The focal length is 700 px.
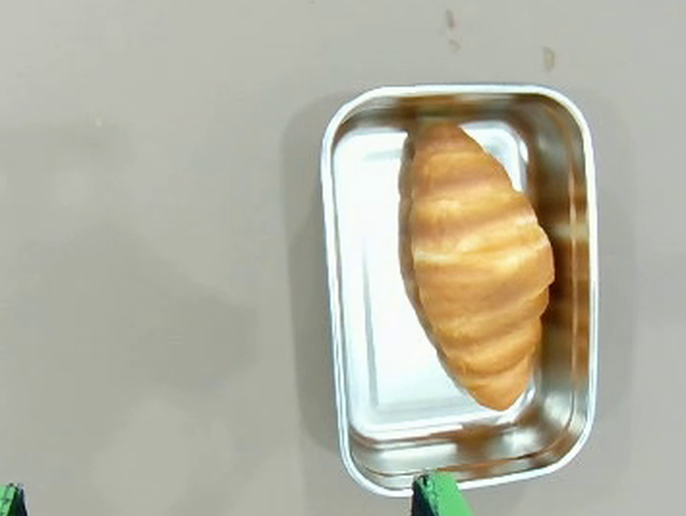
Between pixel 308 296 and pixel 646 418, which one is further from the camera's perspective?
pixel 646 418

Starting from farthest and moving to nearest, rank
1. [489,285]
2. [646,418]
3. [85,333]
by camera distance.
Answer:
[646,418] > [85,333] > [489,285]

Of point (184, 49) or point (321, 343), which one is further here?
point (321, 343)

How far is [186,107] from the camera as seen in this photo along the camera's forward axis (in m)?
0.338

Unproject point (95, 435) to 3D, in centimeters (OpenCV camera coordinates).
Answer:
(-13.1, 9.5, 34.9)

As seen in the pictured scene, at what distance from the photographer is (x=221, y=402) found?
357 mm

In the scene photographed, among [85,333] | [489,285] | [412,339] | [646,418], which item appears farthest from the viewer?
[646,418]

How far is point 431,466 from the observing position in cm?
36.8

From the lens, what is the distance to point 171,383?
1.155 ft

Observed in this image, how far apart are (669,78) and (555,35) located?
0.077m

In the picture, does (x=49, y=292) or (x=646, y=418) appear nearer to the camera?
(x=49, y=292)

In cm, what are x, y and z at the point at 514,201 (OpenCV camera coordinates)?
(8.1, -2.7, 32.3)

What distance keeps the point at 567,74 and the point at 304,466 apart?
0.844 ft

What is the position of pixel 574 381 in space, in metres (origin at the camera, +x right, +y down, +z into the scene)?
(0.123, 0.063, 0.353)

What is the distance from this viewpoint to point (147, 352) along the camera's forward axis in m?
0.348

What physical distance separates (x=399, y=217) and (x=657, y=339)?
177mm

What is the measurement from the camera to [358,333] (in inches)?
14.27

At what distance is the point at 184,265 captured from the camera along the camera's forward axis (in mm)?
347

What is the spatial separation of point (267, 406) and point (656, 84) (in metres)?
0.285

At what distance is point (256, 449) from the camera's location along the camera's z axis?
36.3 cm

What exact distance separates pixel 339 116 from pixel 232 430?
0.559 feet

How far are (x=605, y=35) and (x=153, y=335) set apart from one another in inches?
11.68

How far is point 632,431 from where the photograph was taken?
0.396 m
